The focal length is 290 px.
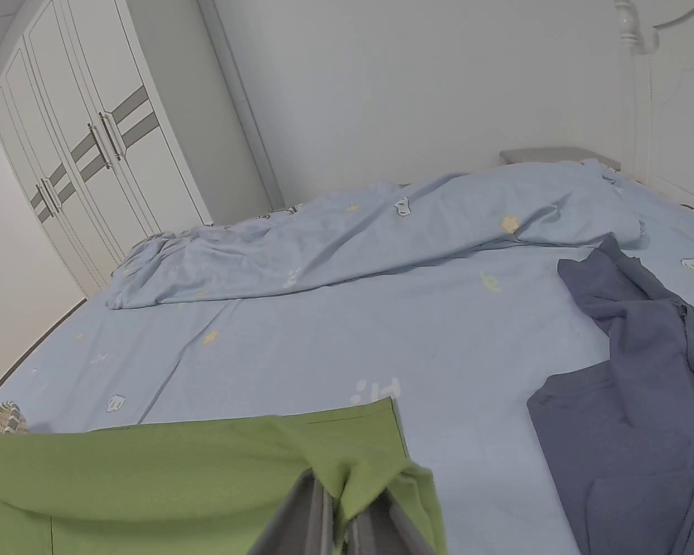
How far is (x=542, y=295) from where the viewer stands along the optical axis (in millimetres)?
337

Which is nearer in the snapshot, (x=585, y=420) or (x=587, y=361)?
(x=585, y=420)

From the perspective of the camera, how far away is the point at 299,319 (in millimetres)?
422

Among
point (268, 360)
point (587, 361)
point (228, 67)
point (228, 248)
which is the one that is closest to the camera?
point (587, 361)

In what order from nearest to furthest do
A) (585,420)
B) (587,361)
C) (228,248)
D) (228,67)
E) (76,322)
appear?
1. (585,420)
2. (587,361)
3. (228,248)
4. (76,322)
5. (228,67)

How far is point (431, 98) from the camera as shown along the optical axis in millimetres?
1179

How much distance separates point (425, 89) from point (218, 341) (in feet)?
4.296

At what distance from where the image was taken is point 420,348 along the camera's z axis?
0.312m

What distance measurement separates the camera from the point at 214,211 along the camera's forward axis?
3.849 ft

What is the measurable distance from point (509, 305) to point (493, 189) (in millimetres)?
268

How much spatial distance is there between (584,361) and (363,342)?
0.806 feet

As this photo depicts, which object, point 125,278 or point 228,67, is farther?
point 228,67

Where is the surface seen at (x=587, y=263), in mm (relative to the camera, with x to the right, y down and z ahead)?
(345, -31, 348)

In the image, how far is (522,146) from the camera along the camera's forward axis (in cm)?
117.5

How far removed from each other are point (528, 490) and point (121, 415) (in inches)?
19.42

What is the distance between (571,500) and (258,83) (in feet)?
5.608

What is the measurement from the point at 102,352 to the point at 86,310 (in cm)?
55.9

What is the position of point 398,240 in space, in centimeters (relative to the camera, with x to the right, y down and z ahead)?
(8.6, -6.3, 48.7)

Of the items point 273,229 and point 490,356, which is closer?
point 490,356

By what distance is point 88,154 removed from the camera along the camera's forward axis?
42.21 inches

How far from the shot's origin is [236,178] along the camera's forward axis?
4.384 ft

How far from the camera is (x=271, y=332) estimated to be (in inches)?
16.13

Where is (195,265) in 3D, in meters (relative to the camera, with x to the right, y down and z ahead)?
(-0.368, -0.038, 0.655)
